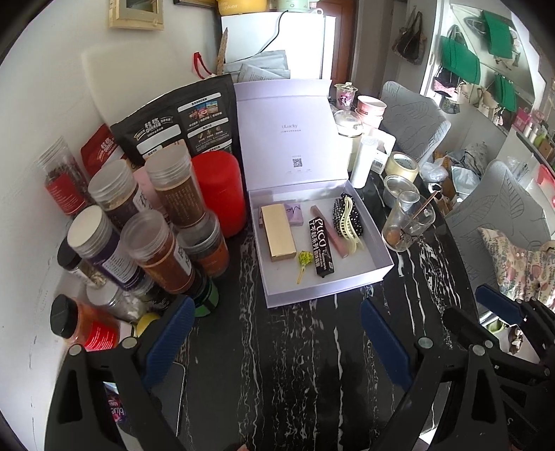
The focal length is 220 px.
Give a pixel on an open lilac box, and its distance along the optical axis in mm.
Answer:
(322, 290), 335 mm

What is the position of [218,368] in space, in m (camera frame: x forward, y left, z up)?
(0.280, 0.094, -0.226)

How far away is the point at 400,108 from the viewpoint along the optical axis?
0.714 metres

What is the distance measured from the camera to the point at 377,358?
0.285m

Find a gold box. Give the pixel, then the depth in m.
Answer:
(278, 232), 0.385 m

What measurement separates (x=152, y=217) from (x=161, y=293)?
0.470ft

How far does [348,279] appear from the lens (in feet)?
1.060

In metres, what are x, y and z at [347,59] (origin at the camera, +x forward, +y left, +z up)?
(2.874, -1.235, 2.984)

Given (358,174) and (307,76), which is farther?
(307,76)

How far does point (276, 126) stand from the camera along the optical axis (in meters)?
0.446

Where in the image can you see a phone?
(169,396)

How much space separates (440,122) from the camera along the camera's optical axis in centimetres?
49.1

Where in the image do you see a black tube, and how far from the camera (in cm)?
(321, 246), 38.9 cm

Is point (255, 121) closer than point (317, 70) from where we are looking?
Yes

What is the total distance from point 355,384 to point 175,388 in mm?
292

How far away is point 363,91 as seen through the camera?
9.281 feet

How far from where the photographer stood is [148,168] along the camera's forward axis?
0.221 meters

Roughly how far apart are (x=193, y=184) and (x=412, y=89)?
2.299 m

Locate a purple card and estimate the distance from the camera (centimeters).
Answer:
(294, 214), 44.7 centimeters

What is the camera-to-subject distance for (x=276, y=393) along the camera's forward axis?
258 mm

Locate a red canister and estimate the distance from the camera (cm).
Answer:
(218, 195), 33.8 cm

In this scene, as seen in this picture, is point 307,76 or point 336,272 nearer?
point 336,272

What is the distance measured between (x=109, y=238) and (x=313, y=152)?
412 millimetres
